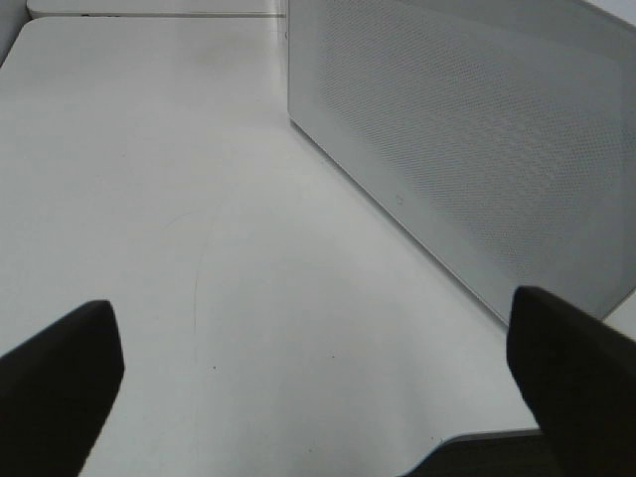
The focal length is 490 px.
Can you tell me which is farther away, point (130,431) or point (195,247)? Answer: Point (195,247)
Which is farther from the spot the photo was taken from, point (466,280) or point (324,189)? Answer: Point (324,189)
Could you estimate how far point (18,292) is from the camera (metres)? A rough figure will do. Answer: Approx. 0.40 m
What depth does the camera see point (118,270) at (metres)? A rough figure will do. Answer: Approx. 0.42 m
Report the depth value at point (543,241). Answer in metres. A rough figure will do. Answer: Approx. 0.32 m
